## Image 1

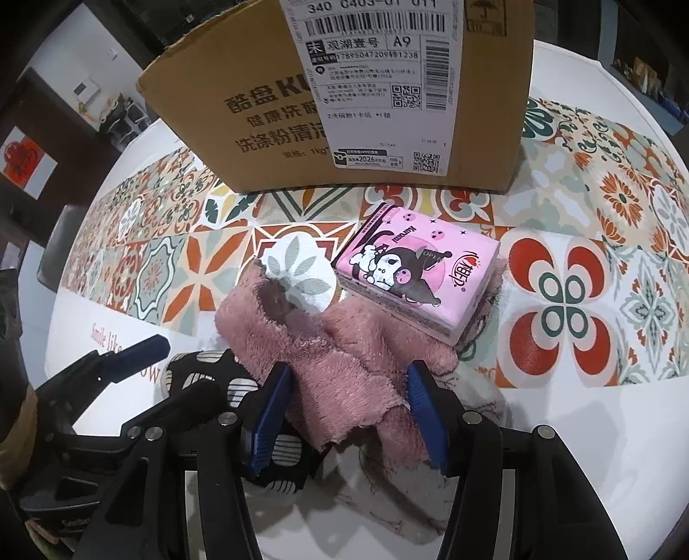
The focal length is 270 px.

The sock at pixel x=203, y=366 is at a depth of 120 millimetres.
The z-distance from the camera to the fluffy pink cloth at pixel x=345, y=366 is 106 millimetres.
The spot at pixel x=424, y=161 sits 138 millimetres from the camera.
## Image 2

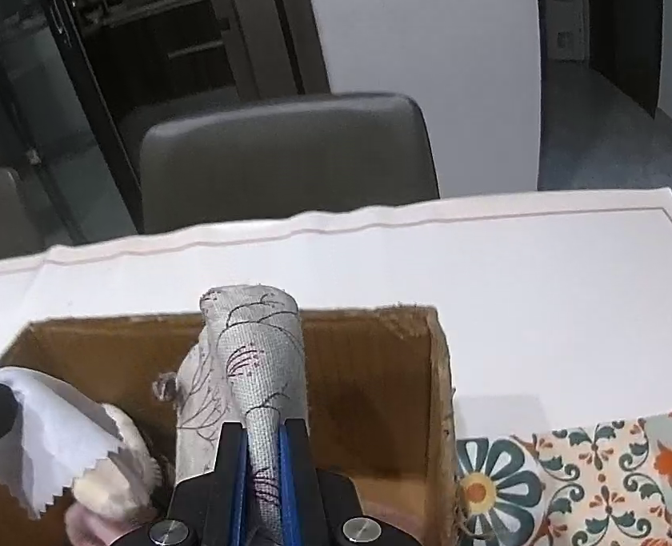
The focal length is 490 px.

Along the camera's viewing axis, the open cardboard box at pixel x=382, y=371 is 230 millimetres out.
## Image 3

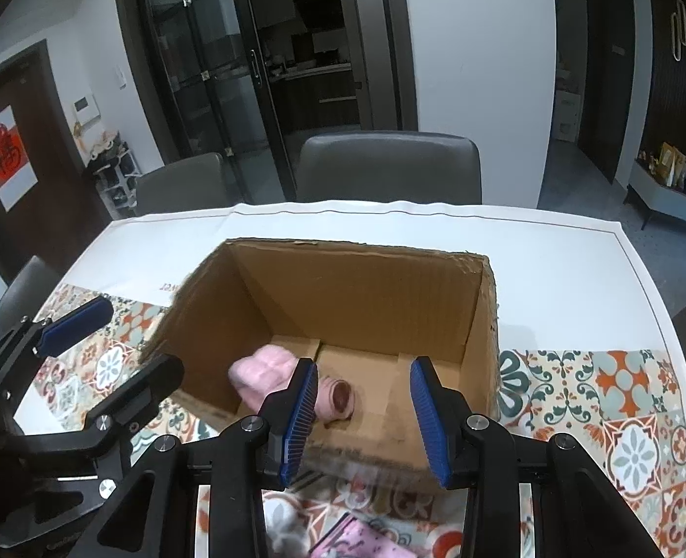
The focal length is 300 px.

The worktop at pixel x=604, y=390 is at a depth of 217 millimetres.
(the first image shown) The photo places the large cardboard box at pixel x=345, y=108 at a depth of 113 millimetres.
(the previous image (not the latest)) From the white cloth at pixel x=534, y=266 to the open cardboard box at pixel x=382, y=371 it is 263 millimetres.
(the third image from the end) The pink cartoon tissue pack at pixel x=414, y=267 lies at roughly 112 millimetres from the camera.
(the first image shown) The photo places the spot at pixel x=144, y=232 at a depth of 268 millimetres.
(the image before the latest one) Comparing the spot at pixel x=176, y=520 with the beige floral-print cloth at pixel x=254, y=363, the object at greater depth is the beige floral-print cloth at pixel x=254, y=363.
